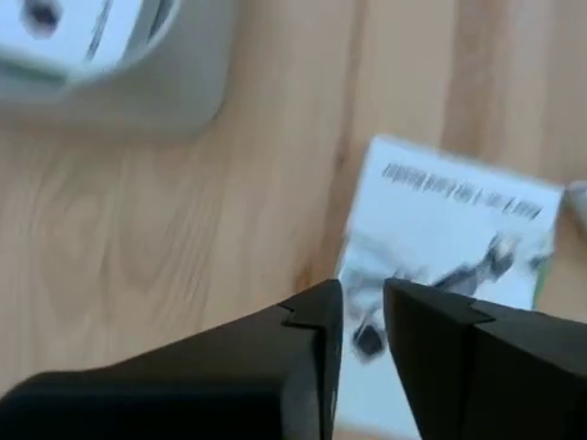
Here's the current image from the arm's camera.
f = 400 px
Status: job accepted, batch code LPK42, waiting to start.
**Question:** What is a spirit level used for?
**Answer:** It is used to check whether a surface is perfectly horizontal or vertical.

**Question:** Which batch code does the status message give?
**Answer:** The batch code is LPK42.

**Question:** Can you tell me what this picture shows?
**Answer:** A dark two-fingered gripper is held over a wooden surface with a white printed packet or booklet on it, and part of a grey container is in view.

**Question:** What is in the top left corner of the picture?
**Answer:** It is a light grey container with something white inside it.

**Question:** If I'm looking through this camera, how far away is the flat square white packet at pixel (x=448, y=264)? [inches] Round it.
**Answer:** 6 inches.

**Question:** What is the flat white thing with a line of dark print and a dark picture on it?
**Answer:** It looks like a printed packet or booklet lying on the wooden surface.

